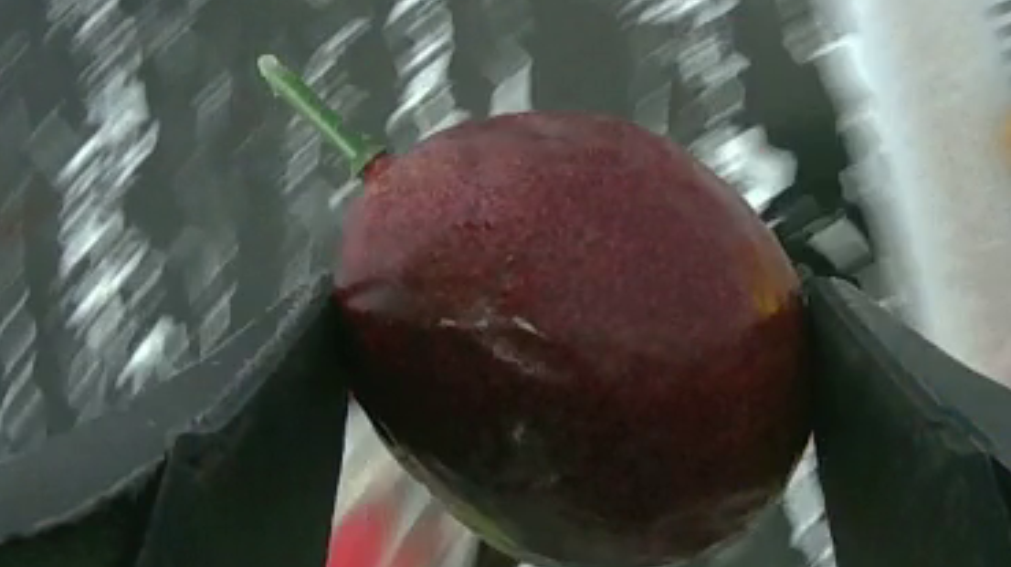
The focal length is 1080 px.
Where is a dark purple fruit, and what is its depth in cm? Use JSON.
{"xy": [573, 310], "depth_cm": 12.0}
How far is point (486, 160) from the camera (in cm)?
13.2
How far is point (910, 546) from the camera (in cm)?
10.1
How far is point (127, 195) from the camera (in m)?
0.58
